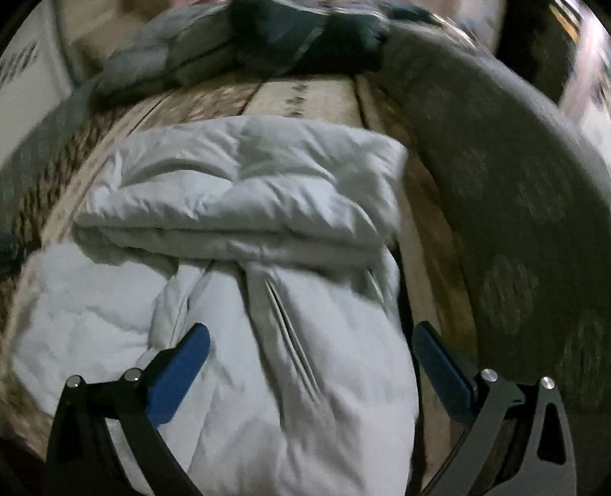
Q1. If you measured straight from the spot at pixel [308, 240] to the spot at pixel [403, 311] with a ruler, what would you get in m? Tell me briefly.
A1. ~0.123 m

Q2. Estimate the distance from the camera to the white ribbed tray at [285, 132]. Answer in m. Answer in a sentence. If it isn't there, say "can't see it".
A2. can't see it

